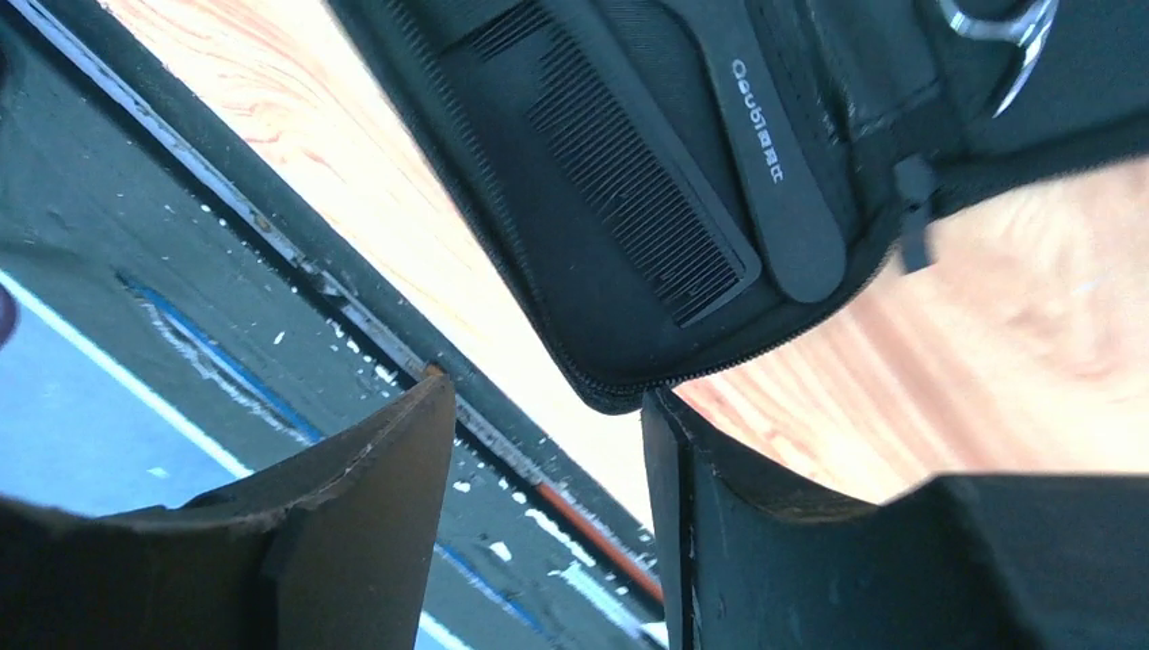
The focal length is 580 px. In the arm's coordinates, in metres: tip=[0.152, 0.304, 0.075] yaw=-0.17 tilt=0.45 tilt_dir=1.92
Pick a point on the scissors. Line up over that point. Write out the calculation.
Scissors: pixel (1023, 30)
Spot straight below the gripper: (569, 342)
Error right in the picture ≈ 0.105 m
Error up in the picture ≈ 0.082 m
Picture right, in the arm's axes = (cos(yaw), sin(yaw)) = (cos(-0.17), sin(-0.17)) = (0.986, -0.169)
Picture up, in the arm's axes = (-sin(yaw), cos(yaw)) = (0.169, 0.986)
Move = error right × picture right + error up × picture up = 0.105 × (0.986, -0.169) + 0.082 × (0.169, 0.986) = (0.117, 0.063) m
New position = tip + move = (0.152, 0.304) + (0.117, 0.063) = (0.269, 0.367) m
Distance to move = √(0.117² + 0.063²) = 0.133 m
Already lined up (within 0.02 m)? 0.133 ≥ 0.02, so no
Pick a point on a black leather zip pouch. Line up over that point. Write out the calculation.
Black leather zip pouch: pixel (695, 155)
Spot straight below the gripper: (569, 342)
Error right in the picture ≈ 0.031 m
Error up in the picture ≈ 0.051 m
Picture right, in the arm's axes = (cos(yaw), sin(yaw)) = (cos(-0.17), sin(-0.17)) = (0.986, -0.169)
Picture up, in the arm's axes = (-sin(yaw), cos(yaw)) = (0.169, 0.986)
Move = error right × picture right + error up × picture up = 0.031 × (0.986, -0.169) + 0.051 × (0.169, 0.986) = (0.039, 0.045) m
New position = tip + move = (0.152, 0.304) + (0.039, 0.045) = (0.191, 0.349) m
Distance to move = √(0.039² + 0.045²) = 0.060 m
Already lined up (within 0.02 m)? 0.060 ≥ 0.02, so no
